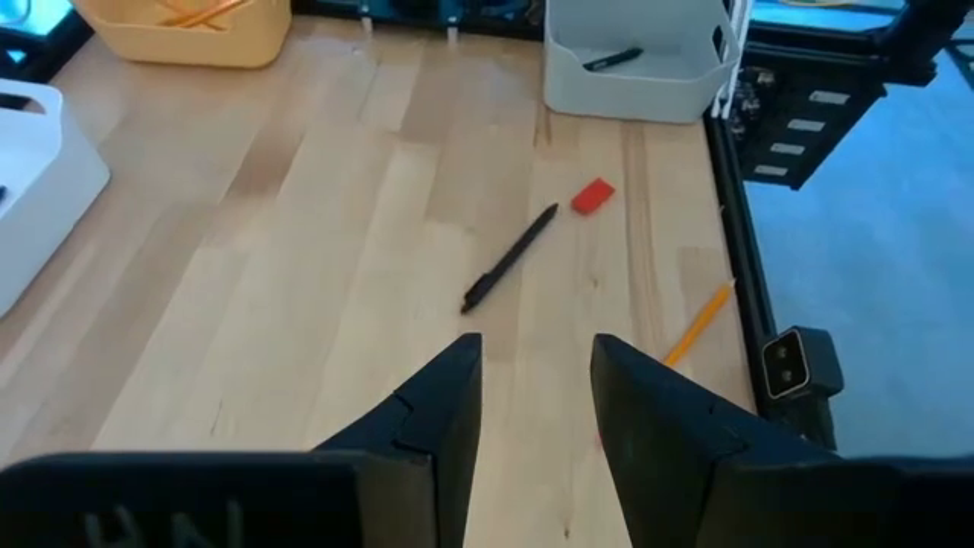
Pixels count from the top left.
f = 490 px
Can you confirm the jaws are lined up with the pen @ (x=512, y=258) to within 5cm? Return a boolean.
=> False
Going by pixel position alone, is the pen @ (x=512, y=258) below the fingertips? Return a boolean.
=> False
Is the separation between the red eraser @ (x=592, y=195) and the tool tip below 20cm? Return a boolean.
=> False
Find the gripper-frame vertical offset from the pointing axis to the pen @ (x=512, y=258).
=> Down by 7.6cm
